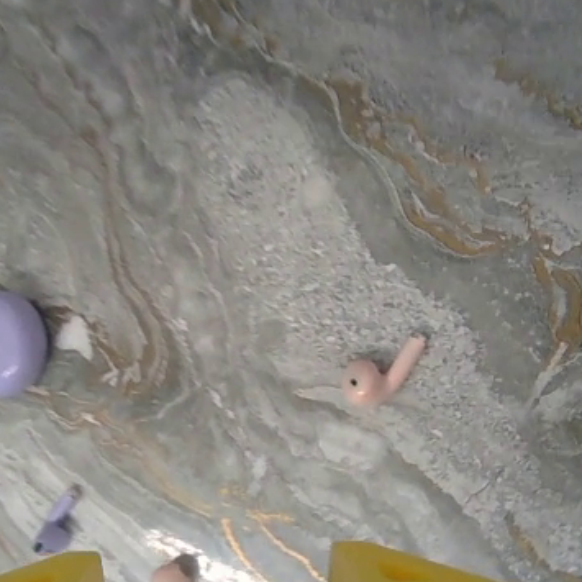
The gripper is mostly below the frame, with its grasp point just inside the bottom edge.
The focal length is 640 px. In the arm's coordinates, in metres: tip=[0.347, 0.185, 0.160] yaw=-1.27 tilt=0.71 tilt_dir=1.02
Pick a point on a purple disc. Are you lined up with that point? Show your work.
Purple disc: pixel (4, 341)
Spot straight below the gripper: (420, 457)
Error right in the picture ≈ -0.176 m
Error up in the picture ≈ 0.044 m
Picture right, in the arm's axes = (cos(yaw), sin(yaw)) = (cos(-1.27), sin(-1.27)) = (0.296, -0.955)
Picture up, in the arm's axes = (-sin(yaw), cos(yaw)) = (0.955, 0.296)
Move = error right * picture right + error up * picture up = -0.176 * (0.296, -0.955) + 0.044 * (0.955, 0.296) = (-0.010, 0.181) m
New position = tip + move = (0.347, 0.185) + (-0.010, 0.181) = (0.337, 0.366) m
Distance to move = sqrt((-0.010)^2 + 0.181^2) = 0.181 m
Lined up (within 0.02 m)? 0.181 >= 0.02, so no
